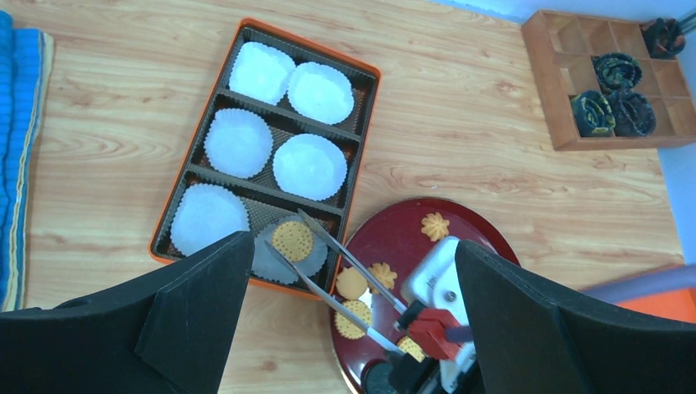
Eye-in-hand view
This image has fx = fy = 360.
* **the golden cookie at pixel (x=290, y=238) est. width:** 5.2 cm.
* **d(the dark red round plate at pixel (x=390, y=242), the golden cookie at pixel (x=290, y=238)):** 13.9 cm.
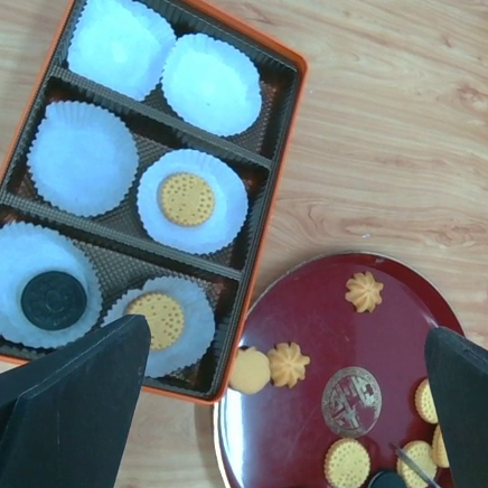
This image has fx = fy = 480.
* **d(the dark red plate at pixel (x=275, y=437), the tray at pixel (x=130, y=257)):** 20.8 cm.
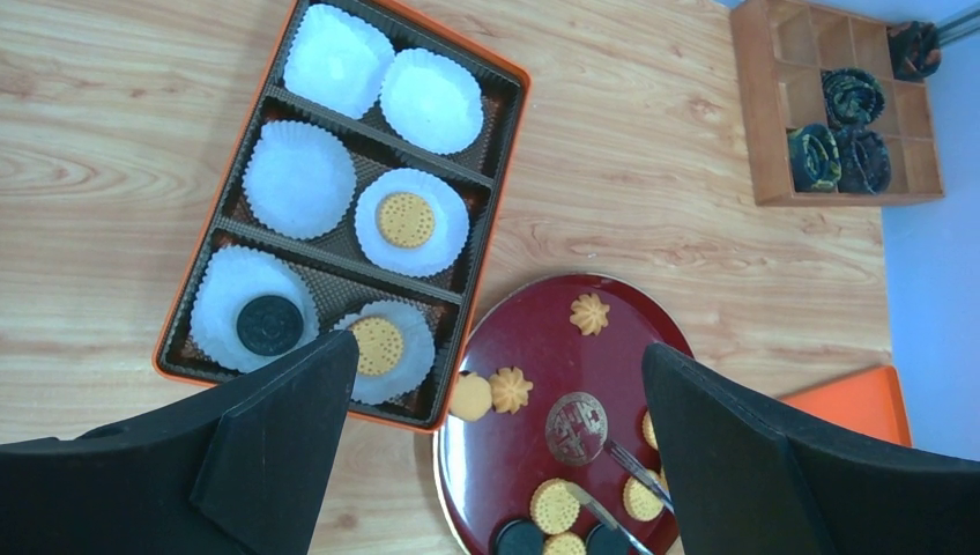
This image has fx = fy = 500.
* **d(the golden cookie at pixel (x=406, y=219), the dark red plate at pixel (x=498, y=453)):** 22.2 cm.
